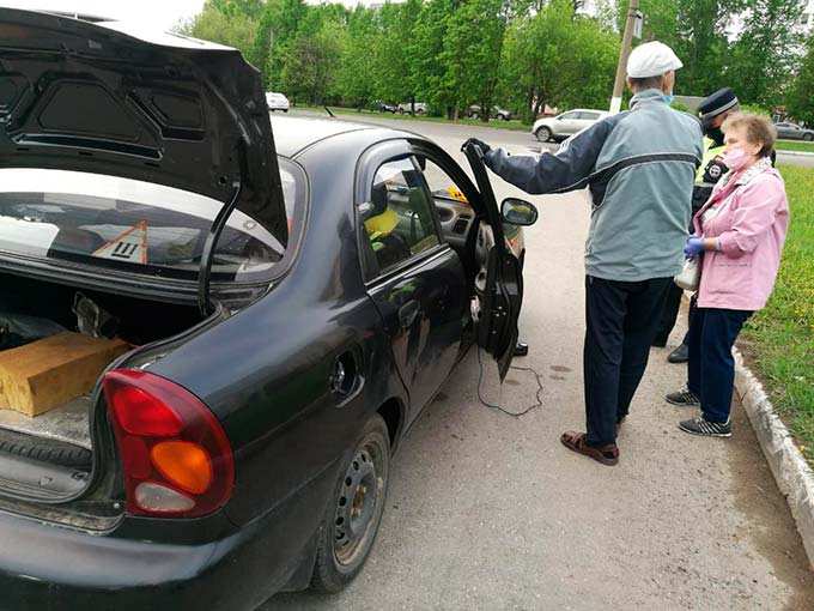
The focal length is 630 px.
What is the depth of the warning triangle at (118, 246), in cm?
225.6
